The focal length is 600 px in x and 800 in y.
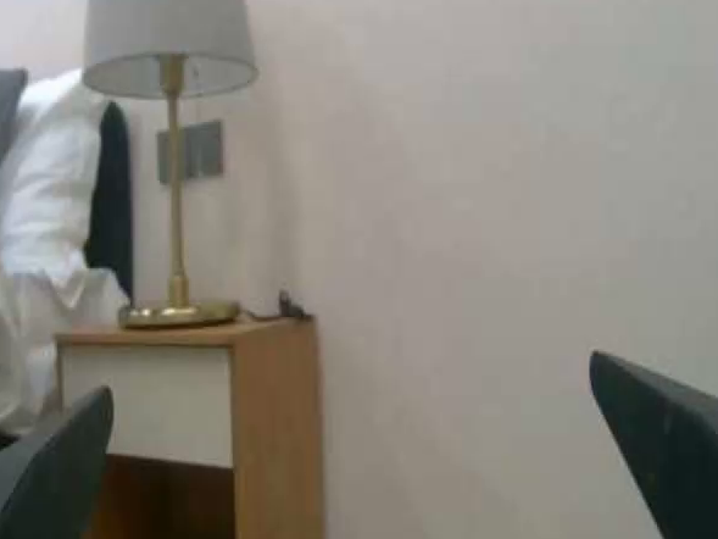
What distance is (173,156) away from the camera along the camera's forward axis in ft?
3.683

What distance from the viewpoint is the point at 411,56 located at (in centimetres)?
116.3

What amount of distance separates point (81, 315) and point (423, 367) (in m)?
0.705

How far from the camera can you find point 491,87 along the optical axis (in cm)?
111.3

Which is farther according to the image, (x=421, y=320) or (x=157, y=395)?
(x=421, y=320)

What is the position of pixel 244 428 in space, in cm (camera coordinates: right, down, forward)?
(-18.6, 19.3, 94.8)

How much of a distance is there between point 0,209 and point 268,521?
74.5 cm

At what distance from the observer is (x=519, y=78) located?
109.6 centimetres

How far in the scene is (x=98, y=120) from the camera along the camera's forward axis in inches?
52.38

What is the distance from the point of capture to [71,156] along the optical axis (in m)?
1.271

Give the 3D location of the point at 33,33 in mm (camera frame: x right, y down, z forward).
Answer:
(-850, -463, 1518)

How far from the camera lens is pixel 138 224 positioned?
1.392m

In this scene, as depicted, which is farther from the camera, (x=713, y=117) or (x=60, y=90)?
(x=60, y=90)

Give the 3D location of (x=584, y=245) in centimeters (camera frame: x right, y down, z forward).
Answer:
(38.0, -2.9, 106.1)

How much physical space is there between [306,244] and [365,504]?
416 mm

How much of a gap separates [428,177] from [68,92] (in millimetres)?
793

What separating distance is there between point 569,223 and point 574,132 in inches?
4.57

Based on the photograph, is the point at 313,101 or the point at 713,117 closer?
the point at 713,117

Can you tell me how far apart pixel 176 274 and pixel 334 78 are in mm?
429

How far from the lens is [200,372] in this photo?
0.936 m

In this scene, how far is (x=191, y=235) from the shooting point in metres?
1.344
